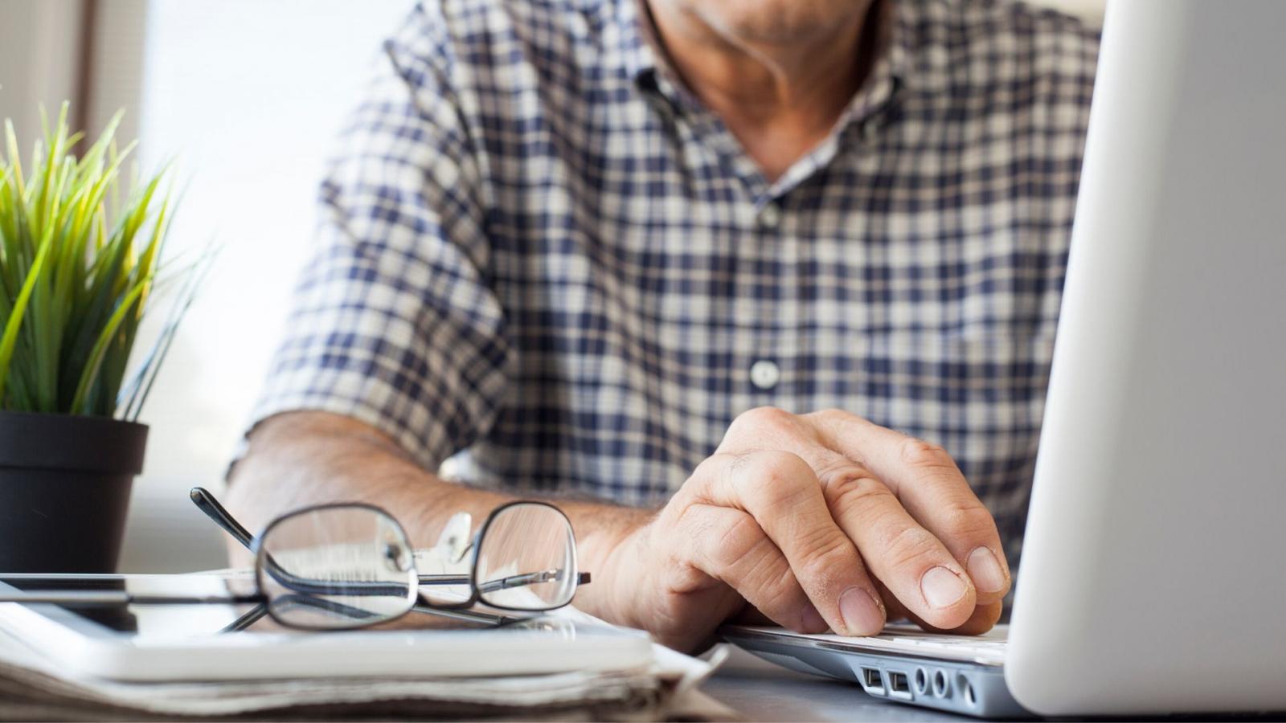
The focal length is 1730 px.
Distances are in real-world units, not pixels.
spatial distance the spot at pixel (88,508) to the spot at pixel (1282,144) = 19.6 inches
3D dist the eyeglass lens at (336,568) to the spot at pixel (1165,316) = 9.6 inches
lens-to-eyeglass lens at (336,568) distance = 19.8 inches
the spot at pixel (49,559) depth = 28.0 inches
